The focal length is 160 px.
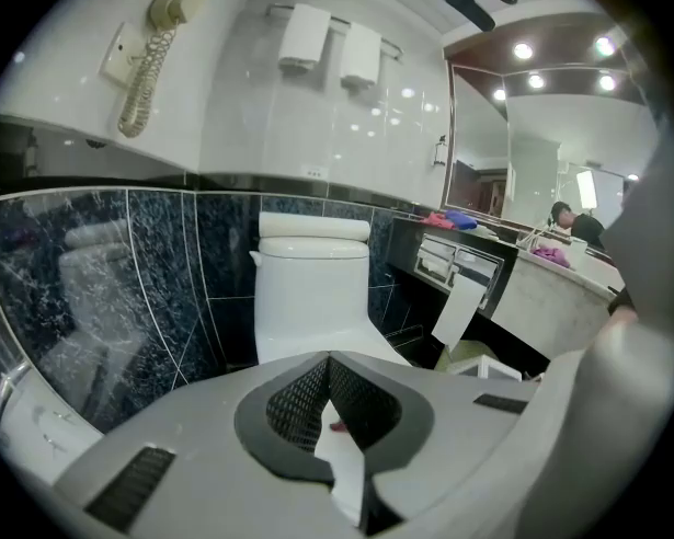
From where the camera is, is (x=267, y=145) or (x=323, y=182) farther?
(x=323, y=182)

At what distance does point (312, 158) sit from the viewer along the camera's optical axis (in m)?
0.522

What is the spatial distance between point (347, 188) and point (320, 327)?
1.716ft

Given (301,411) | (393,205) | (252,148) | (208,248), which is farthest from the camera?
(393,205)

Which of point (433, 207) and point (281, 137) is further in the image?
point (433, 207)

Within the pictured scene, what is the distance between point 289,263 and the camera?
17.34 inches

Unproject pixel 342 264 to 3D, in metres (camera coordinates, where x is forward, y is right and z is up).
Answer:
(0.494, 0.016, 0.015)

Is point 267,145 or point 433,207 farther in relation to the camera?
point 433,207

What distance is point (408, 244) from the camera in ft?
2.266

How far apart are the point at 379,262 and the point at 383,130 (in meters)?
0.604

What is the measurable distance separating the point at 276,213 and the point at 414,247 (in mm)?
559

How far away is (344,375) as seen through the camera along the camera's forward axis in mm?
86

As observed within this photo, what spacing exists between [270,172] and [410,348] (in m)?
1.258

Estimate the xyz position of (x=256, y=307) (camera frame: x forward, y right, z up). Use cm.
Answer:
(49.8, -25.8, -12.4)

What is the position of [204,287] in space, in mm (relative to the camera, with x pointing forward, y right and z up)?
(529, -507, -71)

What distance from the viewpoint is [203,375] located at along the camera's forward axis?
39.7cm

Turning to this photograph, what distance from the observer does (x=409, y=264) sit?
2.275 ft

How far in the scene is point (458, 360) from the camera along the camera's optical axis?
0.614 m

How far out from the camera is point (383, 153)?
61.2 cm

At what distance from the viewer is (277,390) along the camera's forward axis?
0.198ft

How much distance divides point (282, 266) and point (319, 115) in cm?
55.2

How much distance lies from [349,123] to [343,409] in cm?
77.5

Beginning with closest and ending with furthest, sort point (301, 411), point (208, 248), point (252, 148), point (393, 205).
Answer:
point (301, 411) < point (252, 148) < point (208, 248) < point (393, 205)
